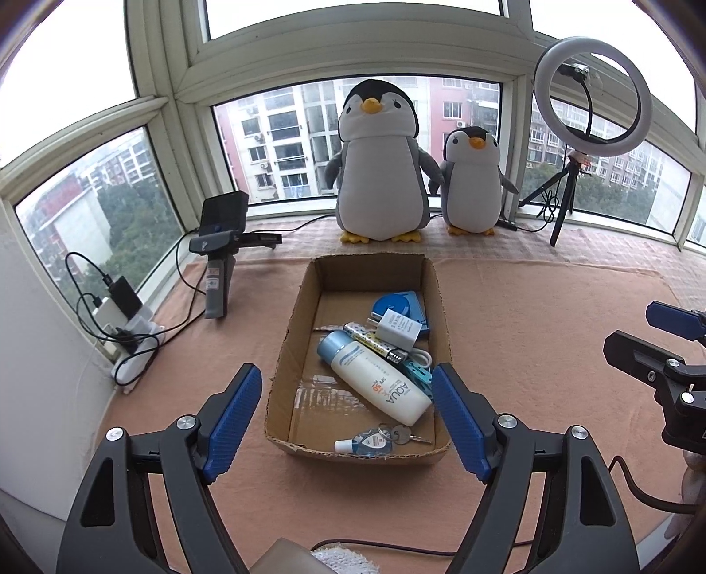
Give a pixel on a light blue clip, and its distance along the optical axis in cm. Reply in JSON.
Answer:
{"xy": [419, 373], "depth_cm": 27.7}

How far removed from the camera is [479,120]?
0.46 m

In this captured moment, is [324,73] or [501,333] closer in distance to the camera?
[501,333]

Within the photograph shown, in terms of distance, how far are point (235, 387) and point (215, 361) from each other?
0.30 m

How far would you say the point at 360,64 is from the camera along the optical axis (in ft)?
1.25

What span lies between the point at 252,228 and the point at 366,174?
0.32 m

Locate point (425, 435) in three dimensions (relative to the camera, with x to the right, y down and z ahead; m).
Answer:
(0.076, 0.152, 0.245)

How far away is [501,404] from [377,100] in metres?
0.47

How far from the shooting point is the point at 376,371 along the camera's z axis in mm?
278

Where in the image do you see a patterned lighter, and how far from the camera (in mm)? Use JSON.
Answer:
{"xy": [375, 340], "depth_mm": 312}

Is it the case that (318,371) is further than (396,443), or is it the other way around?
(318,371)

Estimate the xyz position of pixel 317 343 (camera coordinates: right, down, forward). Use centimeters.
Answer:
(-4.6, 7.4, 34.9)

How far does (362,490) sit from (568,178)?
2.134 feet

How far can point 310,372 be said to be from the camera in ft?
1.04

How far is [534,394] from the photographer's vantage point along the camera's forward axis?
0.26 meters

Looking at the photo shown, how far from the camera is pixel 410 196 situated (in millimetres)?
466

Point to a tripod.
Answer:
[587,114]

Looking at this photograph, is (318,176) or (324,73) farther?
(318,176)

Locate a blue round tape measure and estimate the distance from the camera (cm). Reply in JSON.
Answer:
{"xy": [399, 305], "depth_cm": 35.5}

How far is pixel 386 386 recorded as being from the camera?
0.26m

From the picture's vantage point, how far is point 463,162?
430mm

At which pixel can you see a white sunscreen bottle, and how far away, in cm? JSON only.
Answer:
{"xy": [375, 376], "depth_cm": 27.5}

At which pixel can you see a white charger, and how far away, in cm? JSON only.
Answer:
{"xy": [399, 329], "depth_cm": 30.3}
